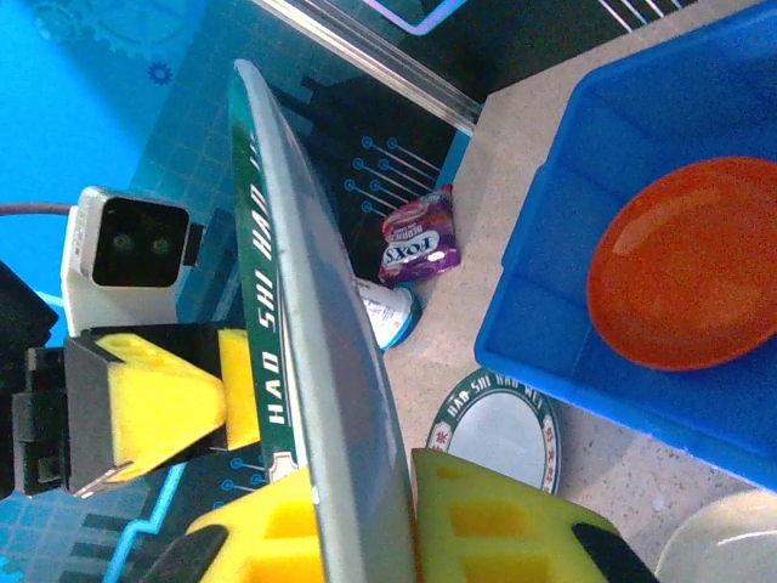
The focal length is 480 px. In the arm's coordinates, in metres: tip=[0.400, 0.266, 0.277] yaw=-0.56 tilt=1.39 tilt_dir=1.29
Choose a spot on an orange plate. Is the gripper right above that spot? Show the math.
Orange plate: at (692, 260)
Going straight down, the gripper lands: right of the picture
Error right in the picture: about 0.012 m (measured parallel to the ground, though from here the point appears left of the landing spot)
Error up in the picture: about 0.206 m
Picture right, in the arm's axes = (cos(yaw), sin(yaw)) = (cos(-0.56), sin(-0.56)) = (0.847, -0.531)
Picture up, in the arm's axes = (-sin(yaw), cos(yaw)) = (0.531, 0.847)
Move = error right * picture right + error up * picture up = 0.012 * (0.847, -0.531) + 0.206 * (0.531, 0.847) = (0.120, 0.168) m
Goal = tip + move = (0.400, 0.266) + (0.120, 0.168) = (0.520, 0.434) m
Distance to move = sqrt(0.120^2 + 0.168^2) = 0.206 m
Lined up (within 0.02 m)? 0.206 >= 0.02, so no
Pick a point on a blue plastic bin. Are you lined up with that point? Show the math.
Blue plastic bin: at (546, 244)
Going straight down, the gripper lands: right of the picture
Error right in the picture: about -0.052 m
Error up in the picture: about 0.247 m
Picture right, in the arm's axes = (cos(yaw), sin(yaw)) = (cos(-0.56), sin(-0.56)) = (0.847, -0.531)
Picture up, in the arm's axes = (-sin(yaw), cos(yaw)) = (0.531, 0.847)
Move = error right * picture right + error up * picture up = -0.052 * (0.847, -0.531) + 0.247 * (0.531, 0.847) = (0.087, 0.237) m
Goal = tip + move = (0.400, 0.266) + (0.087, 0.237) = (0.487, 0.503) m
Distance to move = sqrt(0.087^2 + 0.237^2) = 0.252 m
Lined up (within 0.02 m)? 0.252 >= 0.02, so no
